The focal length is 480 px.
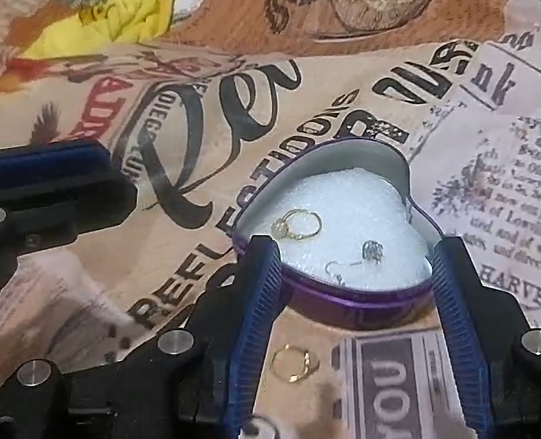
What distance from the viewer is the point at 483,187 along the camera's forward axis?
0.870 feet

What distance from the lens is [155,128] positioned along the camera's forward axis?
0.331 m

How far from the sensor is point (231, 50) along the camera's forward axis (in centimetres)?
54.5

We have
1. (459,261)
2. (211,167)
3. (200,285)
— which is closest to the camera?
(459,261)

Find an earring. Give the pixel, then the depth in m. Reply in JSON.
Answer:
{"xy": [370, 254], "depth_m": 0.230}

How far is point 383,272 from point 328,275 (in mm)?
26

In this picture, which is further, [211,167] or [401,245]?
[211,167]

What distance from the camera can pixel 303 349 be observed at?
0.227 m

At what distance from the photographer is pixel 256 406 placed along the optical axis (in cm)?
20.7

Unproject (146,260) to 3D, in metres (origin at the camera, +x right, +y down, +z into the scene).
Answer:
(-0.073, 0.026, 0.278)

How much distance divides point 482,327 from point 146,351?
6.3 centimetres

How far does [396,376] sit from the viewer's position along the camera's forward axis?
213mm

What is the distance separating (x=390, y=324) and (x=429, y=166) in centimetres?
10.8

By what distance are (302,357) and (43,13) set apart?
32.50 inches

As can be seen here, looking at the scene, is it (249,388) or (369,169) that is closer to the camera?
(249,388)

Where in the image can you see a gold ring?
(297, 223)

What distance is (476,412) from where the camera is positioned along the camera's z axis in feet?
0.242

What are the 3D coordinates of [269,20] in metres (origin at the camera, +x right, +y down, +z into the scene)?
(-0.006, -0.236, 0.542)

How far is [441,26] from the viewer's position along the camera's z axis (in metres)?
0.428
